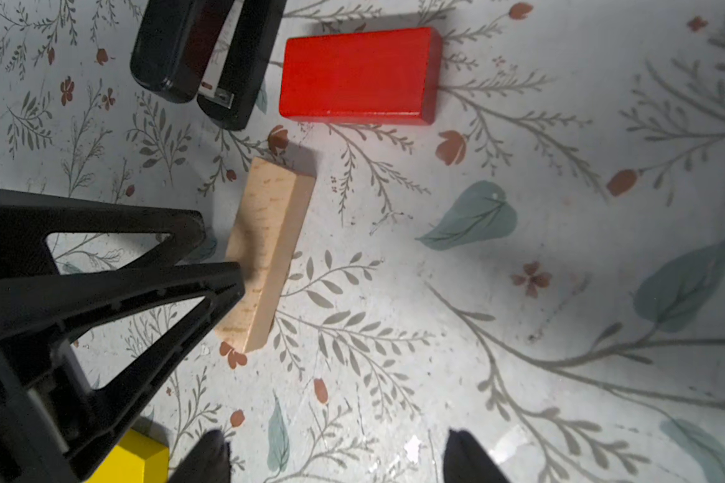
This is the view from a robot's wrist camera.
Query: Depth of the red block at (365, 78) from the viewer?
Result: roughly 6.0 inches
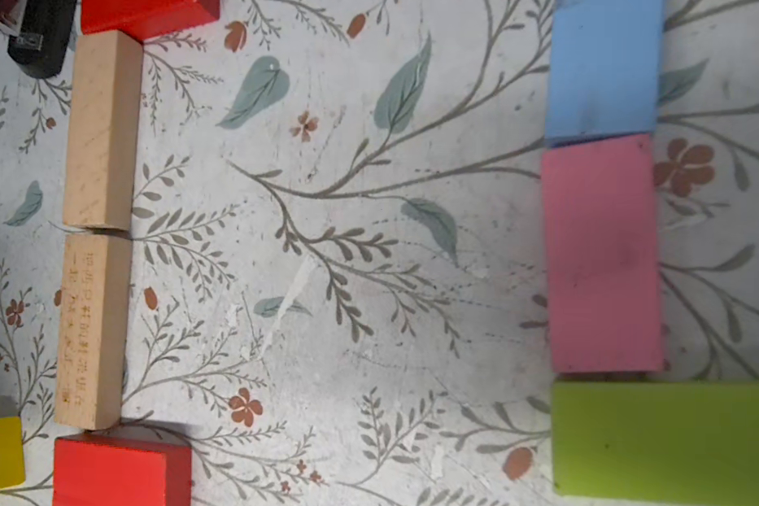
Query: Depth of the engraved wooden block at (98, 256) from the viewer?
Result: roughly 8.9 inches
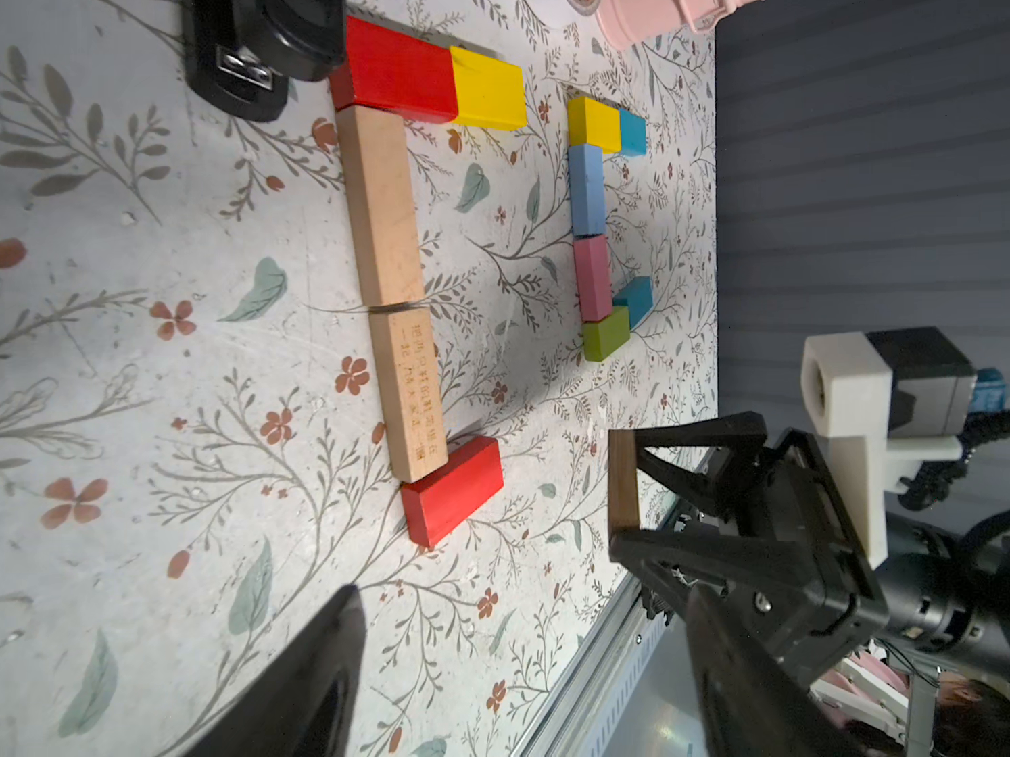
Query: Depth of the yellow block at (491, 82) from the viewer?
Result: roughly 9.5 inches
